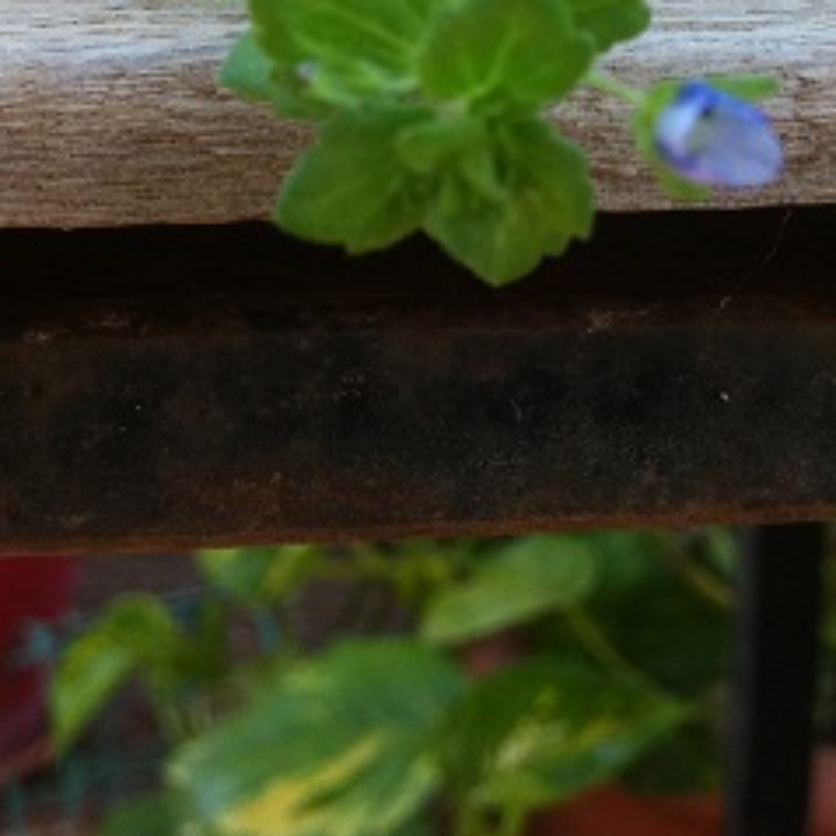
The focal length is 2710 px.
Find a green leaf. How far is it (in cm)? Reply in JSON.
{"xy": [327, 753], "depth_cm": 69.8}
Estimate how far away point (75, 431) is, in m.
0.33
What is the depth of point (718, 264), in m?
0.34
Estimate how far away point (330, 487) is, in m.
0.33
